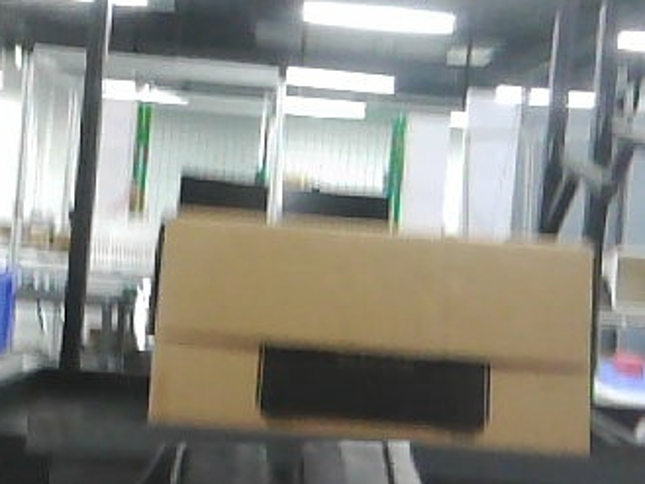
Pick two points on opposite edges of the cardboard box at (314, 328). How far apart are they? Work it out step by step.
True size ≈ 45.1 cm
Endpoints: (157, 316), (592, 350)
Apparent size = √((592 - 157)² + (350 - 316)²) = 436 px
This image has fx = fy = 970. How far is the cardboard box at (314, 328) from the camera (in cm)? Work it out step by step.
Distance = focal length × true size / apparent size = 970 × 45.1 / 436 = 100.3 cm
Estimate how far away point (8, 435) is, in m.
1.314
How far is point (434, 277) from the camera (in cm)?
100.6
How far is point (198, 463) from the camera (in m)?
0.102
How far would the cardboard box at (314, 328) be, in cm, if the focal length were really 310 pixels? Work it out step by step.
Distance = focal length × true size / apparent size = 310 × 45.1 / 436 = 32.1 cm
